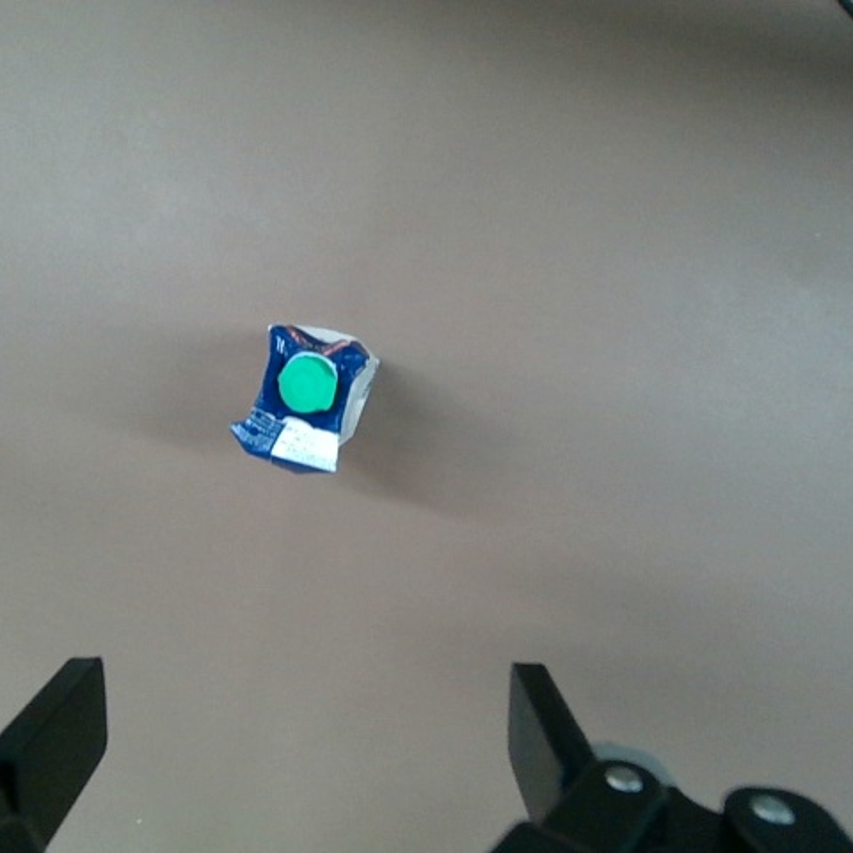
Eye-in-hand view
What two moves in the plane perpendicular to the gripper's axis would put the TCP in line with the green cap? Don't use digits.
one centimetre to the left, six centimetres up
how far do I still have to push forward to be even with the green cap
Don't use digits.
twenty-three centimetres
